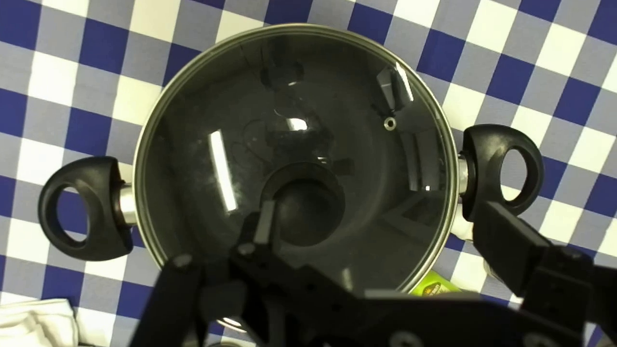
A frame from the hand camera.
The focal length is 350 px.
[request] How much length does the pot handle at pixel <90, 175> have in centimetres?
[reply] 7.8 centimeters
[request] Find the depth of the pot handle at pixel <90, 175>. Use centimetres.
[reply] 26.7 centimeters
